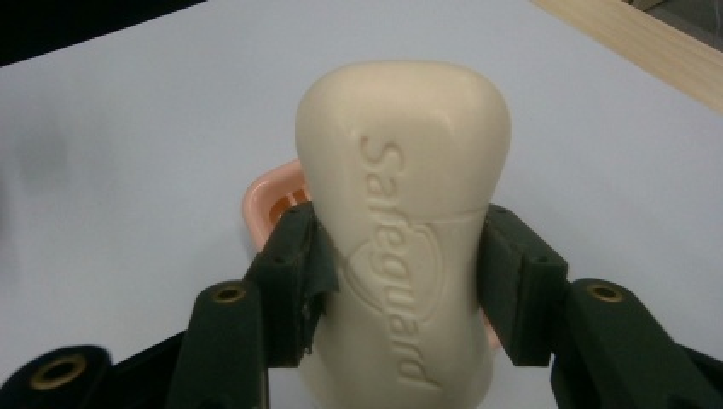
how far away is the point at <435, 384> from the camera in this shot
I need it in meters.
0.084

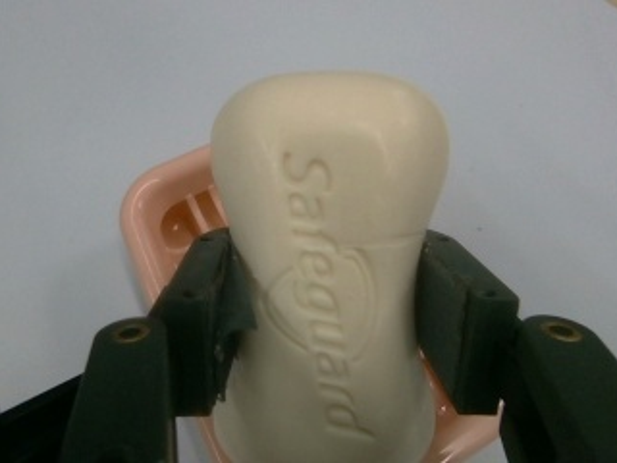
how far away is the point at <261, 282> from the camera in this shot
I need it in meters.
0.083

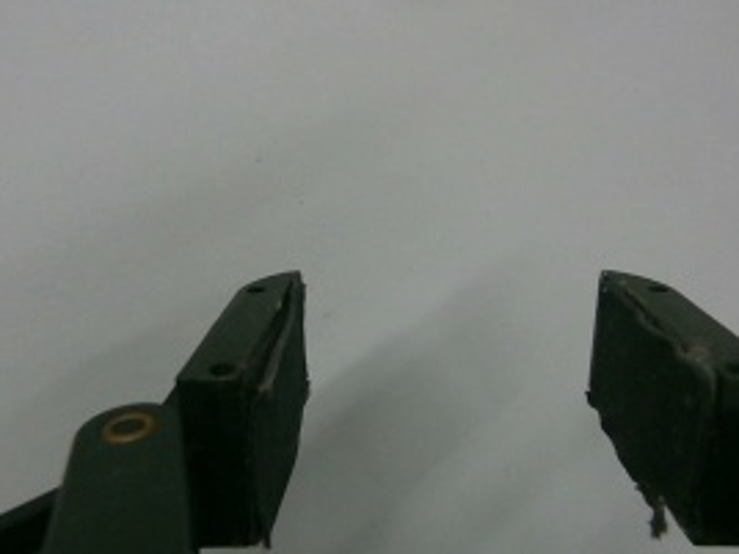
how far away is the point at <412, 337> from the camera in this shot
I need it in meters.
0.140

